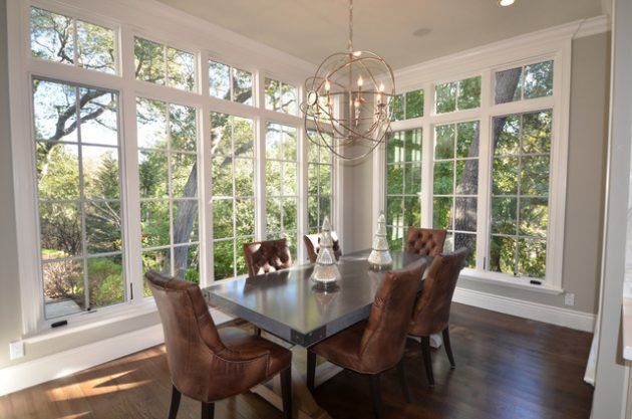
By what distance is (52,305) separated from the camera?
245cm

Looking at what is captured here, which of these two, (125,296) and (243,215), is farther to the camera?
(243,215)

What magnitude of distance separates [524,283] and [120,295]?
4.17 metres

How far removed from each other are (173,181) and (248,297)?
1744mm

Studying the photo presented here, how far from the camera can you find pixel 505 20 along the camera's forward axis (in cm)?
309

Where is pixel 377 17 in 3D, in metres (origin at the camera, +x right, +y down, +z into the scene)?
(0.60, -1.85, 3.02)

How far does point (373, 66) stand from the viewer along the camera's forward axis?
4.39 meters

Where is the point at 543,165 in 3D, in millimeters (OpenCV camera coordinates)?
(2529, -491, 3469)

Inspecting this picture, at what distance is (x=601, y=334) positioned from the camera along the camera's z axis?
158cm

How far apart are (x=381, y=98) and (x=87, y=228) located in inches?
101

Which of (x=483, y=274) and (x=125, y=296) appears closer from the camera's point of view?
(x=125, y=296)

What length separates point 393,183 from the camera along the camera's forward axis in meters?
4.75

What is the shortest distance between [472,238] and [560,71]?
2020 mm

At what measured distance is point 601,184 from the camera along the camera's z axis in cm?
310

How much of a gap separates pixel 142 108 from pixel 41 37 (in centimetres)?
79

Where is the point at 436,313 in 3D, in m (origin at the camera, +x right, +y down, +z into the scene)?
(0.88, 0.76, 2.28)

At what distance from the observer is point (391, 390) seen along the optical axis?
7.36 ft

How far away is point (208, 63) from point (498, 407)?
12.6 feet

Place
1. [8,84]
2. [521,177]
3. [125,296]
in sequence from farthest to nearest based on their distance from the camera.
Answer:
[521,177] → [125,296] → [8,84]

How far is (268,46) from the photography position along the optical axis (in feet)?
12.1

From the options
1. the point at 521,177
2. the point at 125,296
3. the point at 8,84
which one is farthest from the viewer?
the point at 521,177

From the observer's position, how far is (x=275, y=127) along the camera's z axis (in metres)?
4.01

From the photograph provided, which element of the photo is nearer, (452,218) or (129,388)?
(129,388)
